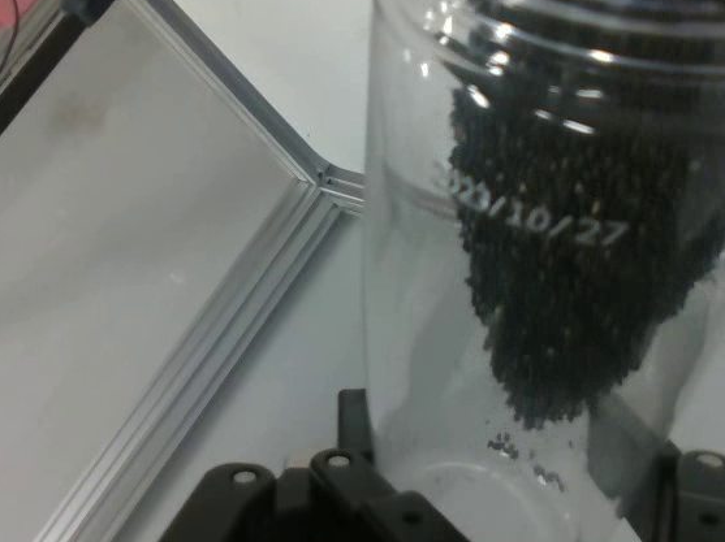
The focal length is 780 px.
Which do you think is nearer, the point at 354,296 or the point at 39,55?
the point at 39,55

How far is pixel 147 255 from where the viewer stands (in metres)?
1.33

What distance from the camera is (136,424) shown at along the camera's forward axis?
98.3cm

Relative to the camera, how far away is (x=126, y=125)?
164.4 centimetres

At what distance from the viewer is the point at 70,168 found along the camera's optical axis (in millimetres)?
1663

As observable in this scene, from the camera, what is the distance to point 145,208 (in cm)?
142.1

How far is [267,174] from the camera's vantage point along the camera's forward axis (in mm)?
1274

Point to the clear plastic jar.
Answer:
(546, 294)

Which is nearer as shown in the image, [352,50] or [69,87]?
[352,50]

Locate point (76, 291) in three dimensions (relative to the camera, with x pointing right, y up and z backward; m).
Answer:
(-0.501, -0.037, -1.378)

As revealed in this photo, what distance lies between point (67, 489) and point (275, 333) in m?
0.38

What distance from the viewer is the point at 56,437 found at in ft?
3.87

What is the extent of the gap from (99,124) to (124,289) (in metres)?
0.56

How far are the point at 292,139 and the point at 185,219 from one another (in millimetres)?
387

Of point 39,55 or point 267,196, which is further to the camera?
point 267,196

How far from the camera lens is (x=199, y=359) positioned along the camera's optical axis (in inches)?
39.67

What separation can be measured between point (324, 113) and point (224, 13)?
0.396 ft

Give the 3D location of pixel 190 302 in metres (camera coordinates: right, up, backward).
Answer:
(-0.263, -0.048, -1.202)
